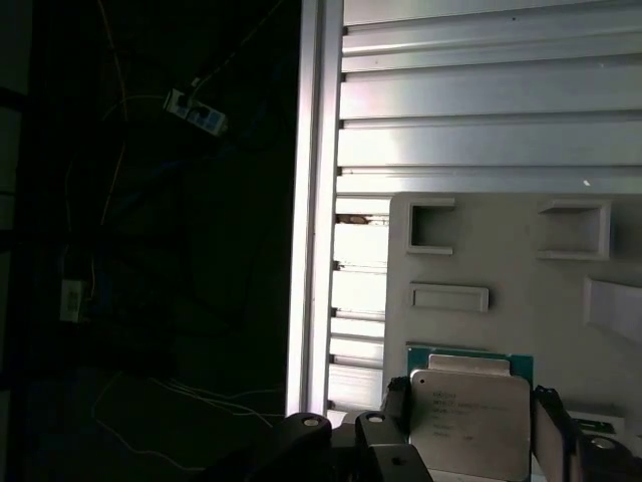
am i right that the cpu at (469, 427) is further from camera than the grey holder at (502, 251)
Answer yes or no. no
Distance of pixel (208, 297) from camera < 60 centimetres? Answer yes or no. no
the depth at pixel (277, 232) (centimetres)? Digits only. 120.8
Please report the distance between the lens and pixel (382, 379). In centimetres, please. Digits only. 32.2
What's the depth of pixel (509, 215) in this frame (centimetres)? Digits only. 29.5
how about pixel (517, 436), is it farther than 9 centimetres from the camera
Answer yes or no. yes
